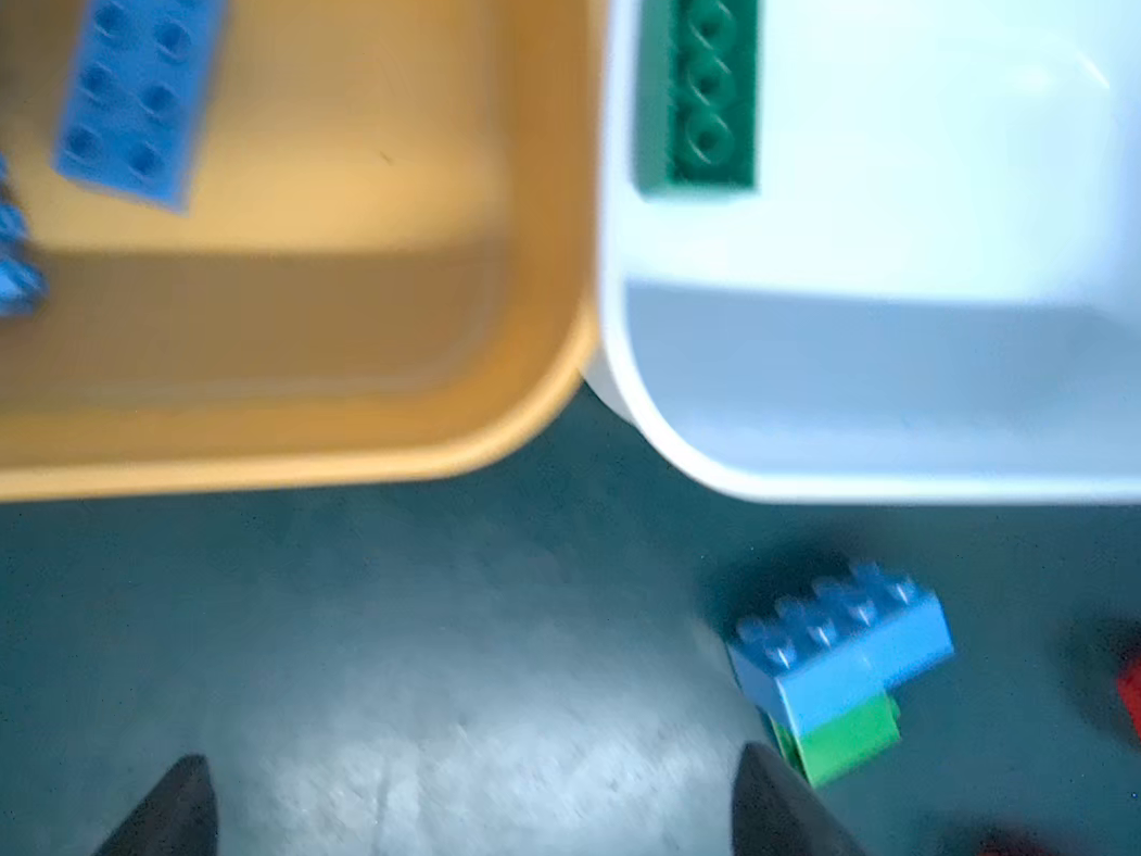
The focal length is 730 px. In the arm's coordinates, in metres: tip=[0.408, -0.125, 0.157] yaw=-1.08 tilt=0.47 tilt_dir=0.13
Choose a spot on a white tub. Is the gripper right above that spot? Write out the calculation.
White tub: pixel (1132, 436)
Spot straight below the gripper: (380, 509)
Error right in the image ≈ 0.259 m
Error up in the image ≈ 0.020 m
Image right, in the arm's axes = (cos(yaw), sin(yaw)) = (cos(-1.08), sin(-1.08)) = (0.471, -0.882)
Image up, in the arm's axes = (-sin(yaw), cos(yaw)) = (0.882, 0.471)
Move = error right × image right + error up × image up = 0.259 × (0.471, -0.882) + 0.020 × (0.882, 0.471) = (0.140, -0.219) m
New position = tip + move = (0.408, -0.125) + (0.140, -0.219) = (0.548, -0.344) m
Length of the move = √(0.140² + (-0.219)²) = 0.260 m
Lined up (within 0.02 m)? 0.260 ≥ 0.02, so no
